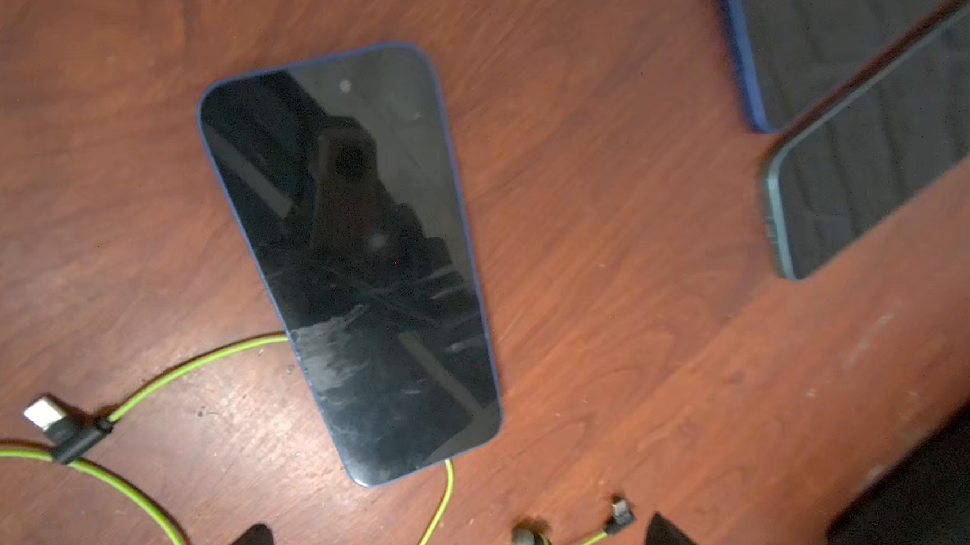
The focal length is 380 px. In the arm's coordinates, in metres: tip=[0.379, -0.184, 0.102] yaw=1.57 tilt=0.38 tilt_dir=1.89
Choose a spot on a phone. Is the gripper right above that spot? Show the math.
Phone: pixel (326, 134)
Spot straight below the gripper: (398, 381)
Gap right in the image ≈ -0.019 m
Gap up in the image ≈ 0.091 m
Image right, in the arm's axes = (cos(yaw), sin(yaw)) = (cos(1.57), sin(1.57)) = (0.001, 1.000)
Image up, in the arm's axes = (-sin(yaw), cos(yaw)) = (-1.000, 0.001)
Move = gap right × image right + gap up × image up = -0.019 × (0.001, 1.000) + 0.091 × (-1.000, 0.001) = (-0.091, -0.019) m
Target = tip + move = (0.379, -0.184) + (-0.091, -0.019) = (0.288, -0.203) m
Distance to move = √((-0.091)² + (-0.019)²) = 0.093 m
Lined up (within 0.02 m)? 0.093 ≥ 0.02, so no
